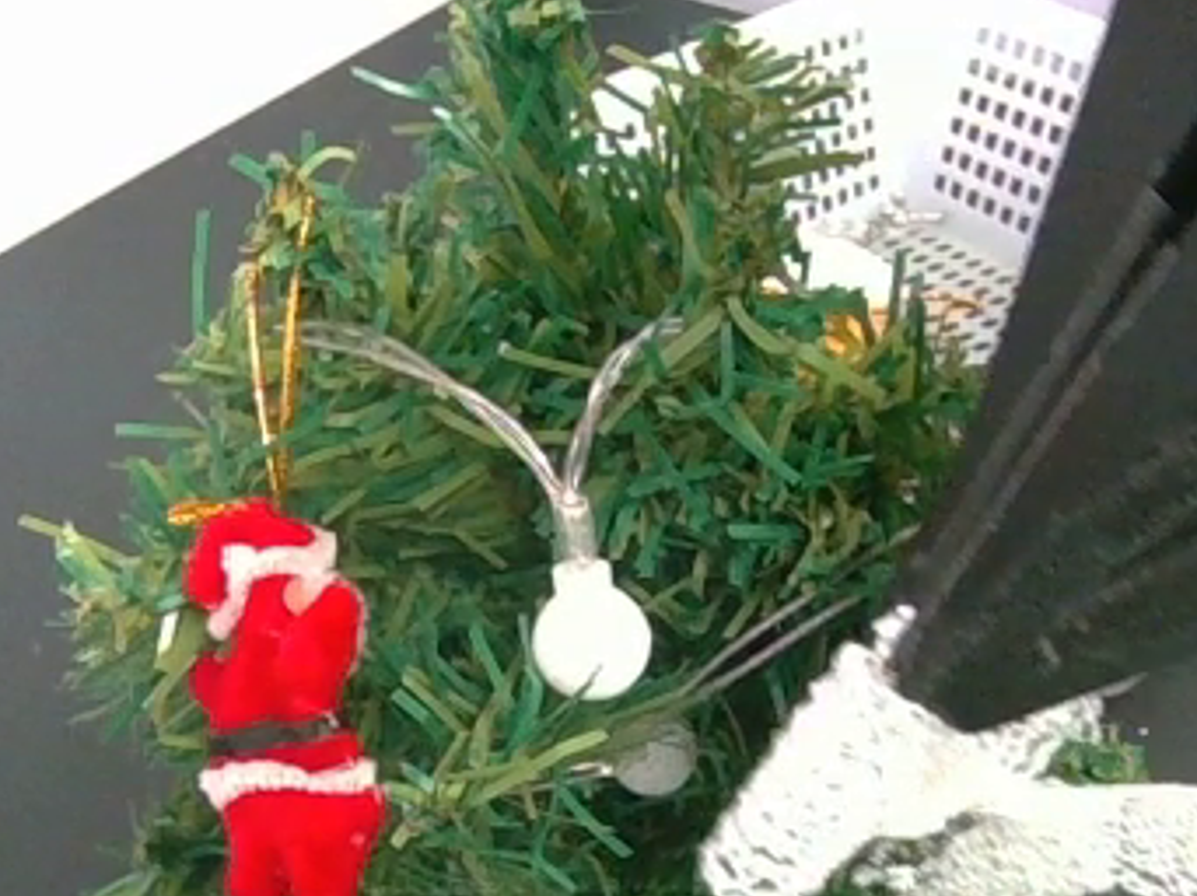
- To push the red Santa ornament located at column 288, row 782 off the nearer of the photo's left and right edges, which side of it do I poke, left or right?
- right
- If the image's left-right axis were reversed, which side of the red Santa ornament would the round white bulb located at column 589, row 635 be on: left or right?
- left
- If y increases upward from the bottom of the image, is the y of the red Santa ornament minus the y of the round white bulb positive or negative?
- negative
